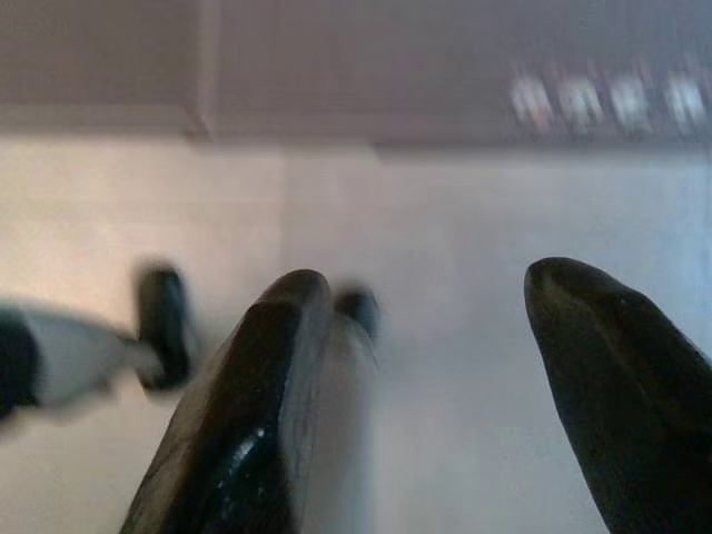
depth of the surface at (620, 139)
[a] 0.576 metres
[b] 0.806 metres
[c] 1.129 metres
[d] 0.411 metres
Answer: a
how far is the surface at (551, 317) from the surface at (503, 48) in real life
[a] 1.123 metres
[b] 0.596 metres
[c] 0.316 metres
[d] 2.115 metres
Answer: b
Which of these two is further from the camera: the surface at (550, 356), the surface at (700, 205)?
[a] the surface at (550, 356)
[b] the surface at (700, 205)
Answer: b
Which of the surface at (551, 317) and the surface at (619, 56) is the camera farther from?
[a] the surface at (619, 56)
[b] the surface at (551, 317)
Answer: a
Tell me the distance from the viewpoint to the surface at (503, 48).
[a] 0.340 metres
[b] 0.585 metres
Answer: b
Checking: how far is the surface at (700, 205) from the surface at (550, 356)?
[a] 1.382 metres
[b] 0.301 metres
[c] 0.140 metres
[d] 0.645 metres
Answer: d
